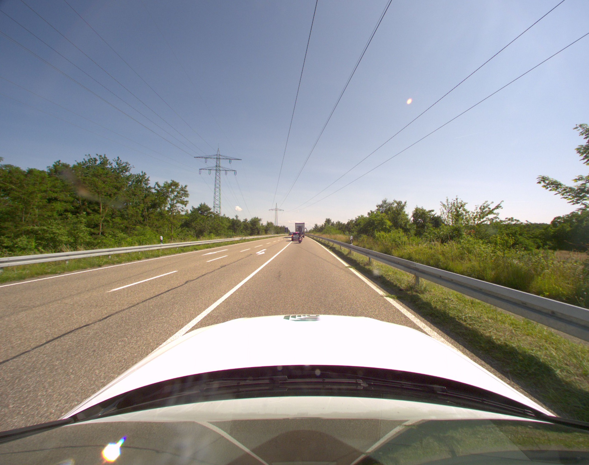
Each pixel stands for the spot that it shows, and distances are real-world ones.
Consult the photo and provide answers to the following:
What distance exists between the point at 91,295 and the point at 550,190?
1493 cm

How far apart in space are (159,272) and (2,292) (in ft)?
12.2

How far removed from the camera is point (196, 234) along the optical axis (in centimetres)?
3901

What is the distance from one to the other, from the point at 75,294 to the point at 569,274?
12472 mm

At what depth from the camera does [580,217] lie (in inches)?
1600

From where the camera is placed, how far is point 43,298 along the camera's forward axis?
5.28 meters

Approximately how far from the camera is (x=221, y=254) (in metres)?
15.4

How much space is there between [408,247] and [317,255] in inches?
226

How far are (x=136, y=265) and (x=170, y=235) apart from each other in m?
21.4

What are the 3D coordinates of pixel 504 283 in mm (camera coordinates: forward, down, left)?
(6757, 1581, -6300)

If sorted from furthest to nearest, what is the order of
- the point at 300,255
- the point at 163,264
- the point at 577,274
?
the point at 300,255 → the point at 163,264 → the point at 577,274

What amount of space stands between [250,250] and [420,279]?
585 inches

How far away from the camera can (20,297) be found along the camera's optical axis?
545 centimetres

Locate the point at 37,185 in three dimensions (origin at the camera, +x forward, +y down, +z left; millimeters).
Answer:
(15465, -3198, 18313)

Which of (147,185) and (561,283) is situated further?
(147,185)

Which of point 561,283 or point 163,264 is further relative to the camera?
point 163,264

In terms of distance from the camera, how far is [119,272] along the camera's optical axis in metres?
8.74

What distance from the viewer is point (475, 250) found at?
9263 millimetres

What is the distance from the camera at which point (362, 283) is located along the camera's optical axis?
6.40 m

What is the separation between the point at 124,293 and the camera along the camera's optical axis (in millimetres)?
5563

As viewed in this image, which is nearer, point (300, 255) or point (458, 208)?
point (300, 255)

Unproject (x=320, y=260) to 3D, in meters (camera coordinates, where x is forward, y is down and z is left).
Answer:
(11.62, 1.53, -1.13)

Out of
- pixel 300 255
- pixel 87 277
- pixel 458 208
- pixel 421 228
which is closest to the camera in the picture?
pixel 87 277
